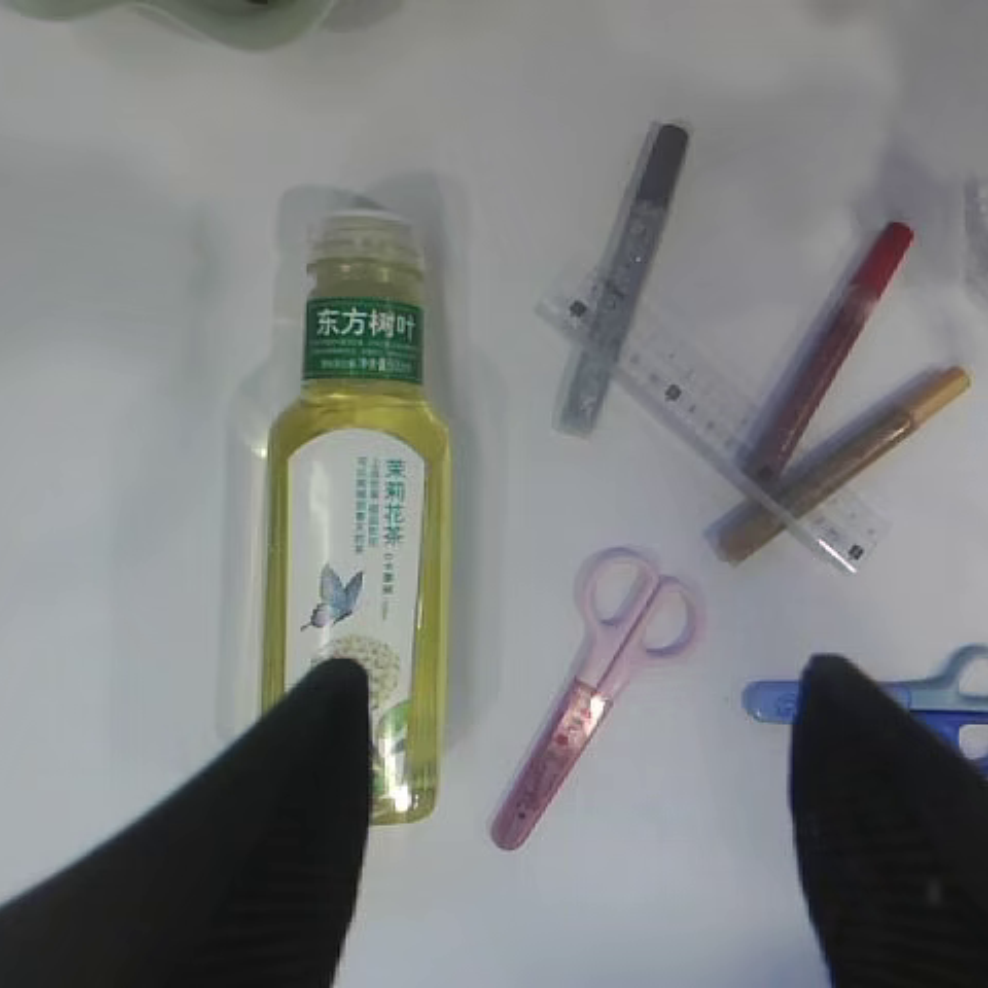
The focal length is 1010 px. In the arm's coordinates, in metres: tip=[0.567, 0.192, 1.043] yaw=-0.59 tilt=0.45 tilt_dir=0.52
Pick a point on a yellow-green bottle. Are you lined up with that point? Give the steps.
Yellow-green bottle: pixel (361, 447)
Going straight down, the gripper lands at: (435, 583)
Gap right in the image ≈ -0.025 m
Gap up in the image ≈ 0.045 m
Image right, in the arm's axes = (cos(yaw), sin(yaw)) = (cos(-0.59), sin(-0.59)) = (0.831, -0.556)
Image up, in the arm's axes = (-sin(yaw), cos(yaw)) = (0.556, 0.831)
Move = gap right × image right + gap up × image up = -0.025 × (0.831, -0.556) + 0.045 × (0.556, 0.831) = (0.004, 0.051) m
Goal = tip + move = (0.567, 0.192) + (0.004, 0.051) = (0.571, 0.243) m
Length of the move = √(0.004² + 0.051²) = 0.051 m
Lined up (within 0.02 m)? 0.051 ≥ 0.02, so no
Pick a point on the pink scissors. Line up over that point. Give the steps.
Pink scissors: pixel (616, 649)
Going straight down, the gripper lands at: (435, 583)
Gap right in the image ≈ 0.077 m
Gap up in the image ≈ -0.032 m
Image right, in the arm's axes = (cos(yaw), sin(yaw)) = (cos(-0.59), sin(-0.59)) = (0.831, -0.556)
Image up, in the arm's axes = (-sin(yaw), cos(yaw)) = (0.556, 0.831)
Move = gap right × image right + gap up × image up = 0.077 × (0.831, -0.556) + (-0.032) × (0.556, 0.831) = (0.046, -0.069) m
Goal = tip + move = (0.567, 0.192) + (0.046, -0.069) = (0.613, 0.123) m
Length of the move = √(0.046² + (-0.069)²) = 0.083 m
Lined up before the move (within 0.02 m)? 0.083 ≥ 0.02, so no
